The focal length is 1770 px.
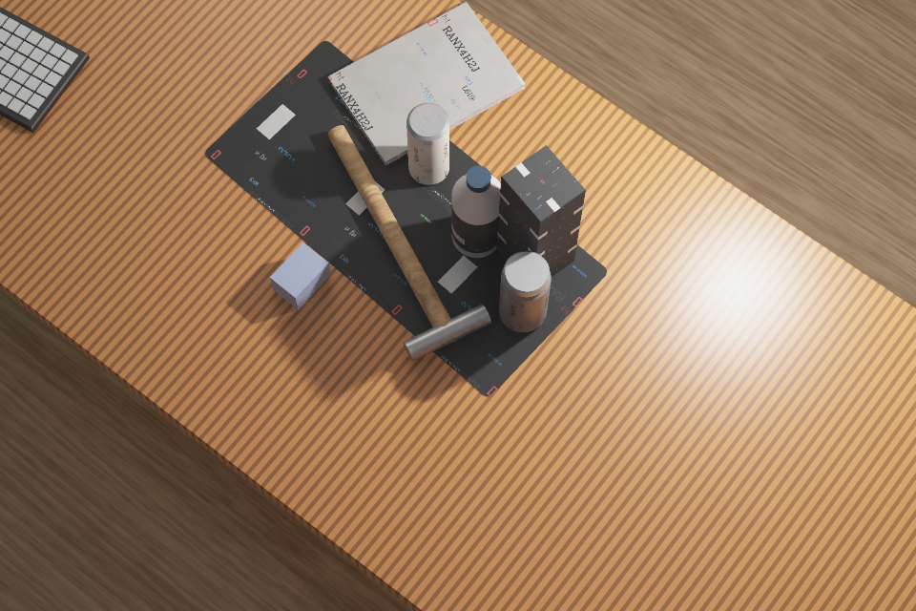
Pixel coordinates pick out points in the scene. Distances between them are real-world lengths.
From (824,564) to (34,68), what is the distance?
3.931 feet

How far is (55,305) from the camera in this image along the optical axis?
88.19 inches

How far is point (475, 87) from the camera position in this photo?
2.341 m

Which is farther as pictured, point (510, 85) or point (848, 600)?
point (510, 85)

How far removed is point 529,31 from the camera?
10.239 feet

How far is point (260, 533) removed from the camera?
2.789m

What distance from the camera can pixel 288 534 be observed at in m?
2.788

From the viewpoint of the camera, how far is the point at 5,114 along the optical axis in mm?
2325

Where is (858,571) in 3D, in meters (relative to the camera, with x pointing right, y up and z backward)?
(0.478, -0.317, -2.119)

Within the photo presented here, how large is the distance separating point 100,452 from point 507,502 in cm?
93.4

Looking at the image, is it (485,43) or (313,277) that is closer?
(313,277)

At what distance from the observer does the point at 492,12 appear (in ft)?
10.285

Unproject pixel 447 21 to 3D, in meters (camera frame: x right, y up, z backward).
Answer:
(-0.015, 0.380, -2.378)

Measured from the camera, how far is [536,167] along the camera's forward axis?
2076 millimetres

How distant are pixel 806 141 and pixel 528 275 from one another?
1.091 metres

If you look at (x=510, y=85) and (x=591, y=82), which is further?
(x=591, y=82)

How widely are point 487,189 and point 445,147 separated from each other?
0.123m
